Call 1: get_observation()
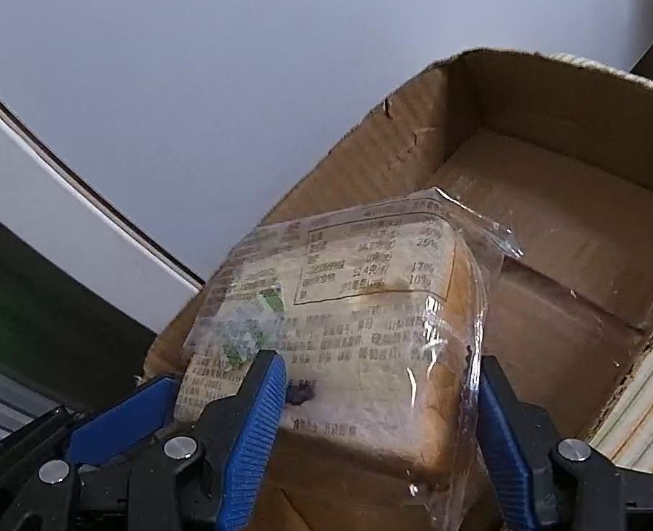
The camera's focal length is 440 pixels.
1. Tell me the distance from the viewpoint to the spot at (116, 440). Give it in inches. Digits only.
5.9
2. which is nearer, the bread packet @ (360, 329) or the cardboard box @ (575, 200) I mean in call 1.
bread packet
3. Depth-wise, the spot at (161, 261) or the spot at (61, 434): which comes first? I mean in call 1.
spot at (61, 434)
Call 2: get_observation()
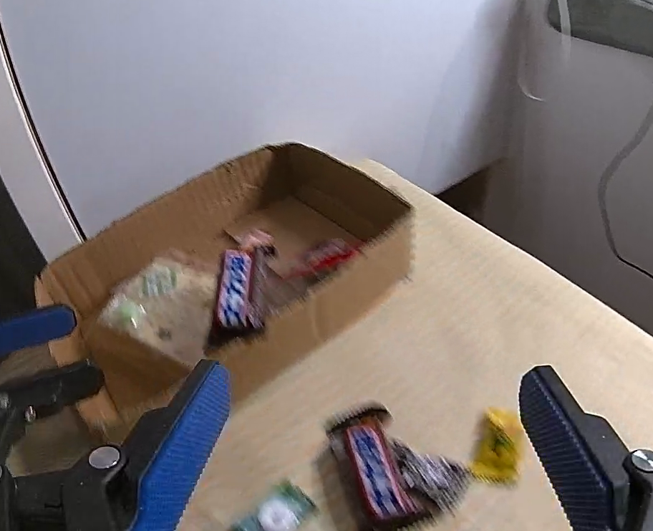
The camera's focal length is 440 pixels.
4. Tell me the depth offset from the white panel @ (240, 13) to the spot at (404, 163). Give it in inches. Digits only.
8.9
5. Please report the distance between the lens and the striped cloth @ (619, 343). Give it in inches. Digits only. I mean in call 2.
10.3
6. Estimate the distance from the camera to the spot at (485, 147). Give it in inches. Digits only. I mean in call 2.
25.1
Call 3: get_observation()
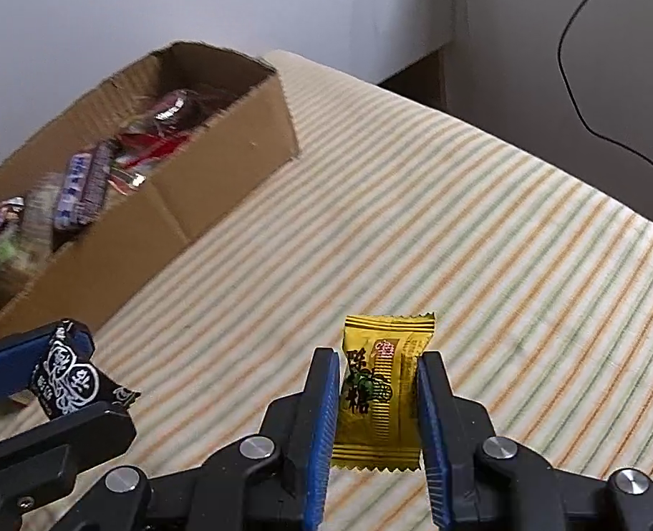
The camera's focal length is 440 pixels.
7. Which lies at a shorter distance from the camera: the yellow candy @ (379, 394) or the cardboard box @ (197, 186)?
yellow candy
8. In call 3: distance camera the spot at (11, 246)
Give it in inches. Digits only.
9.2
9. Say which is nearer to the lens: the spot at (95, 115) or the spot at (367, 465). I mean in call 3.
spot at (367, 465)
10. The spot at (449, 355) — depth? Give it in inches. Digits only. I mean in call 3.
7.2
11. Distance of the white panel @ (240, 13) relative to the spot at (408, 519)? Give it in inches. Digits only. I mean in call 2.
15.1
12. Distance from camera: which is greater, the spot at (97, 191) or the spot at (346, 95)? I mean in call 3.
spot at (346, 95)
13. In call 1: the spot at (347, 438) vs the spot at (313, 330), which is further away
spot at (313, 330)
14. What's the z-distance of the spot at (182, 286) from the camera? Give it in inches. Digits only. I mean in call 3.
9.5
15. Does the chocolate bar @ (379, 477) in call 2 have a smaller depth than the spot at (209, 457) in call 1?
no
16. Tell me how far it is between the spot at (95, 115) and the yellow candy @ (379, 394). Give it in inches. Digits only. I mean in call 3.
13.0
